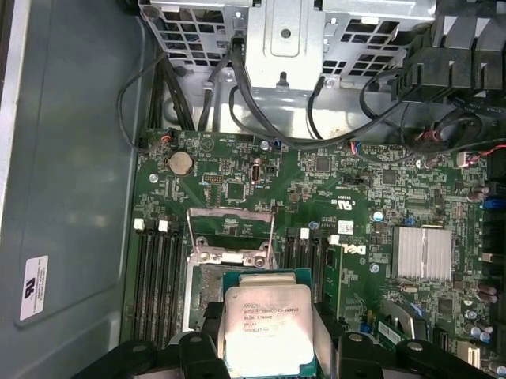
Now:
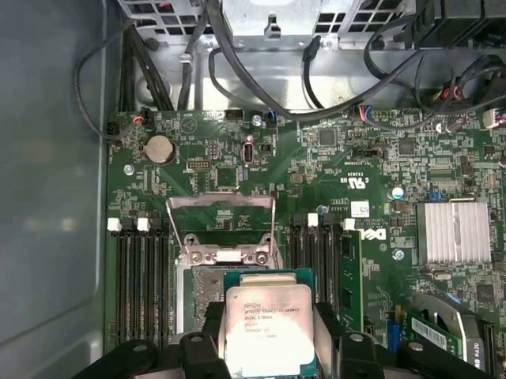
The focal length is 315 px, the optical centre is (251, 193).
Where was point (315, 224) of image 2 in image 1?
[306, 237]
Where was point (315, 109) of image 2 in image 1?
[315, 139]
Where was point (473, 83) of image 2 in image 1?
[451, 127]
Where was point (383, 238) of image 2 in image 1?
[363, 253]
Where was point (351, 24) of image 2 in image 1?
[351, 69]
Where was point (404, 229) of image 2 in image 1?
[381, 247]
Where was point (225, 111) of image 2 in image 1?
[239, 135]
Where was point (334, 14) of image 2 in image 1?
[336, 62]
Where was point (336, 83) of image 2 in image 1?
[335, 117]
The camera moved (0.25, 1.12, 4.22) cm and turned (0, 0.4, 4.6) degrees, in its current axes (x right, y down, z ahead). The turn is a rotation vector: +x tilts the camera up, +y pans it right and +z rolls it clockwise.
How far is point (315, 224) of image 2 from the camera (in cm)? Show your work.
In image 1: (306, 237)
Lens distortion: small
With the camera's turn undone = (306, 237) rotated by (0, -0.4, -4.6) degrees = (307, 232)
Parallax in x = 307 − 315 = -8 px, too small to triangulate
Estimated depth ≈ 20.8 cm
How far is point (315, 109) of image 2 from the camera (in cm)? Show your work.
In image 1: (315, 139)
Lens distortion: small
With the camera's turn undone = (315, 139) rotated by (0, -0.4, -4.6) degrees = (308, 134)
Parallax in y = 134 − 109 = 25 px
Pixels from centre = 134 − 193 = -59 px
Depth = (focal length × move down − pixels from centre × move ahead) / parallax = (315 × 1.12 − (-59) × 4.22) / 25 = (352.8 − (-248.98)) / 25 = 601.78 / 25 = 24.1 cm
